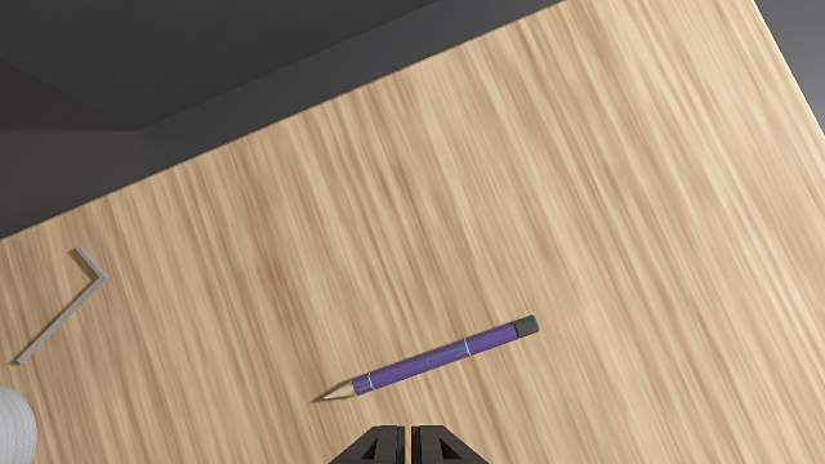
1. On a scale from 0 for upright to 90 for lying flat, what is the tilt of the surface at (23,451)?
5°
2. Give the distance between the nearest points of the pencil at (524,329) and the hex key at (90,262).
15.3 centimeters
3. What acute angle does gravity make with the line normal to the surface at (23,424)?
85°
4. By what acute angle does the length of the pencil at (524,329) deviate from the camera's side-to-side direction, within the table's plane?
19°
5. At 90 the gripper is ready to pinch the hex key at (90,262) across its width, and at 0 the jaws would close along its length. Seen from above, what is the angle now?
44°
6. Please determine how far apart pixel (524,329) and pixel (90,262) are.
26.2 centimeters
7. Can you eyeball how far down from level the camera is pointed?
78°
